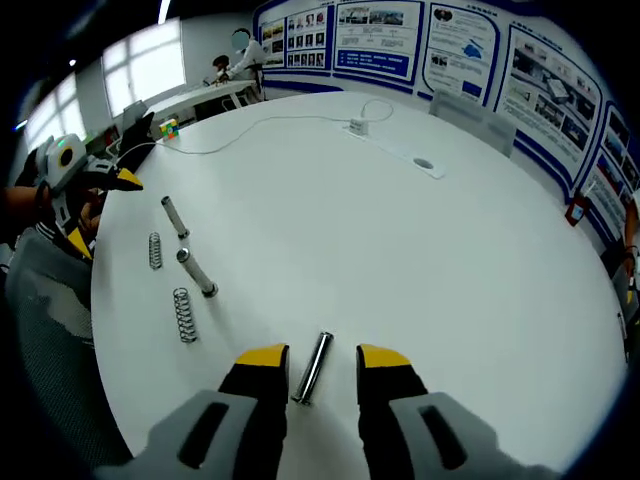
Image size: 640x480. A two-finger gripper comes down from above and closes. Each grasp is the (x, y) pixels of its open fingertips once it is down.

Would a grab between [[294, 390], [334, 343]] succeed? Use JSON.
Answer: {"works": false, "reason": "too_narrow"}

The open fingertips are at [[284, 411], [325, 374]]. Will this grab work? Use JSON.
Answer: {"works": false, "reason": "slips"}

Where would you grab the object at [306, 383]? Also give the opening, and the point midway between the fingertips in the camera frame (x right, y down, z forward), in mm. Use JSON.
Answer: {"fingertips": [[294, 361], [335, 375]], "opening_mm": 32, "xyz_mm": [-7, 90, 137]}

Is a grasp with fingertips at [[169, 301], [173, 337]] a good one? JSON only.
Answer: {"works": false, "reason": "misses"}

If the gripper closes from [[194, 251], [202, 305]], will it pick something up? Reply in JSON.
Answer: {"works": true}

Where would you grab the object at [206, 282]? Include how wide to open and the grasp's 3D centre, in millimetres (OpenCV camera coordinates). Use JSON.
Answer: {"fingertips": [[184, 272], [213, 279]], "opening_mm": 33, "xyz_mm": [-106, 24, 154]}

